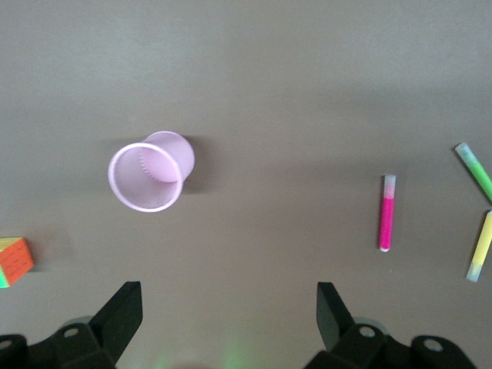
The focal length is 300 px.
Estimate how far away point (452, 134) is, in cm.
43.3
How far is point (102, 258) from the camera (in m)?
0.53
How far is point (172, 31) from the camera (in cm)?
39.4
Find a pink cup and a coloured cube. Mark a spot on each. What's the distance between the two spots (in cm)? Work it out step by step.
Pink cup: pixel (147, 175), depth ≈ 45.3 cm
Coloured cube: pixel (14, 261), depth ≈ 49.5 cm
Gap across the image ≈ 27.8 cm
Depth gap = 49.5 - 45.3 = 4.2 cm
Distance = √(gap across the image² + depth gap²) = √(27.8² + 4.2²) = 28.1 cm
